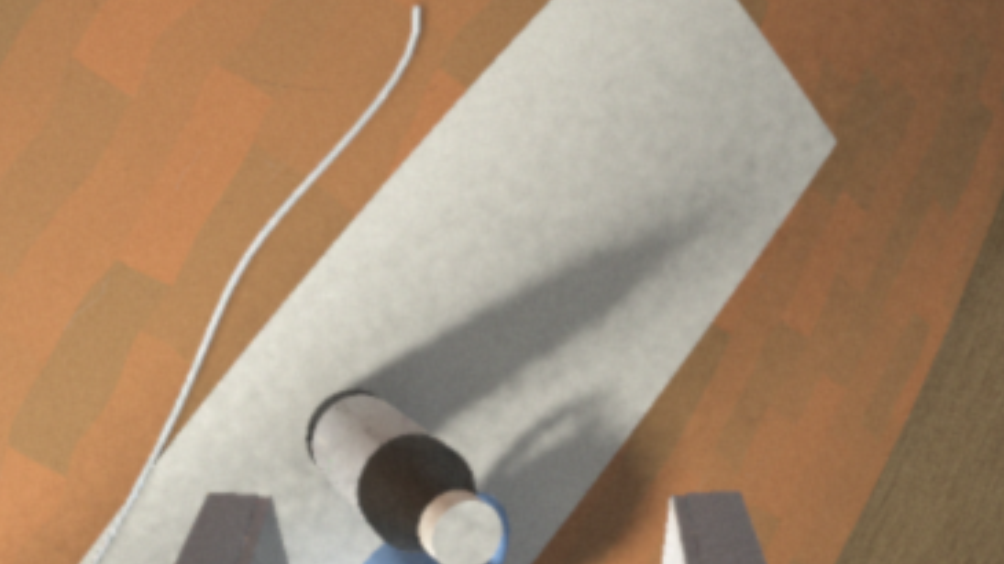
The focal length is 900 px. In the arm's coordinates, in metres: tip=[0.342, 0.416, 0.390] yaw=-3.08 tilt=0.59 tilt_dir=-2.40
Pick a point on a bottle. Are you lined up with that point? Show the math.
Bottle: at (402, 480)
Going straight down, the gripper lands at: (163, 258)
Error right in the picture ~ 0.080 m
Error up in the picture ~ -0.087 m
Picture right, in the arm's axes = (cos(yaw), sin(yaw)) = (cos(-3.08), sin(-3.08)) = (-0.998, -0.062)
Picture up, in the arm's axes = (-sin(yaw), cos(yaw)) = (0.062, -0.998)
Move = error right * picture right + error up * picture up = 0.080 * (-0.998, -0.062) + (-0.087) * (0.062, -0.998) = (-0.085, 0.082) m
Goal = tip + move = (0.342, 0.416) + (-0.085, 0.082) = (0.257, 0.498) m
Distance to move = sqrt((-0.085)**2 + 0.082**2) = 0.118 m
Lined up (within 0.02 m)? 0.118 >= 0.02, so no
